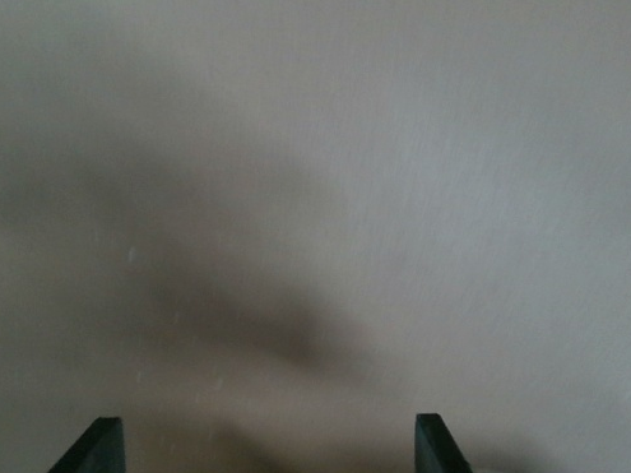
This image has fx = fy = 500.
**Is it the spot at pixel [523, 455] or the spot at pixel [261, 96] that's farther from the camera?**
The spot at pixel [523, 455]

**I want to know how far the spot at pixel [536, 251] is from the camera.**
0.201 m

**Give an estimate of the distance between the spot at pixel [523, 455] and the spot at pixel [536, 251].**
0.091 m

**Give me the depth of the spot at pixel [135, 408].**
0.203 m

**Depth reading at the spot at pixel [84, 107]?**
0.183 m

